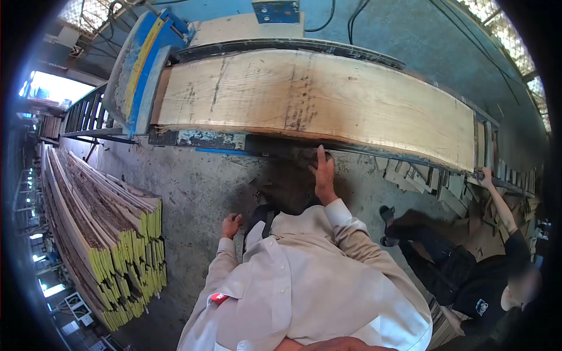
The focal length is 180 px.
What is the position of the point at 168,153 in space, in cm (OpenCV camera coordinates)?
(-120.0, -24.4, 159.8)

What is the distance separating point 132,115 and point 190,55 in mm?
362

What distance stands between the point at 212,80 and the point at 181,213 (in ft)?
4.927

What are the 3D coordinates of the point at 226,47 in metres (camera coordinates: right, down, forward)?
(-0.218, -0.505, 0.535)

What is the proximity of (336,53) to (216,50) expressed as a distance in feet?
1.535

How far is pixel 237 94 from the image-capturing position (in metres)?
0.557

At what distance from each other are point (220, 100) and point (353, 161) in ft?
3.774

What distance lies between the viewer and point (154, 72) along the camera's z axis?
465 mm

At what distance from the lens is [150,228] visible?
1.355 m

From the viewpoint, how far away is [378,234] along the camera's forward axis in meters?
1.362

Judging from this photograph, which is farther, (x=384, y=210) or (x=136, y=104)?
(x=384, y=210)

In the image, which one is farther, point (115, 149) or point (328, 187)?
point (115, 149)

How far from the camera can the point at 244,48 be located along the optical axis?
0.539m

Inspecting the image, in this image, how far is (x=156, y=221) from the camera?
4.826ft

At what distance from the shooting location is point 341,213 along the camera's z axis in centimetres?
46.1

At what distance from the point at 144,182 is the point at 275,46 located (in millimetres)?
2034

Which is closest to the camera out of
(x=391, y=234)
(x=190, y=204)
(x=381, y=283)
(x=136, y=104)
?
(x=381, y=283)

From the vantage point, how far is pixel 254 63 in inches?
21.51

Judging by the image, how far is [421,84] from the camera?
0.471 m

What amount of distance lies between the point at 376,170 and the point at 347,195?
32.8cm

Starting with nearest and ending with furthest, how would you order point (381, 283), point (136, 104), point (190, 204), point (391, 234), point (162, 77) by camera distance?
point (381, 283) → point (136, 104) → point (162, 77) → point (391, 234) → point (190, 204)

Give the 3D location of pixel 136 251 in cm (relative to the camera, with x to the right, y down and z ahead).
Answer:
(-131.8, 67.7, 111.4)
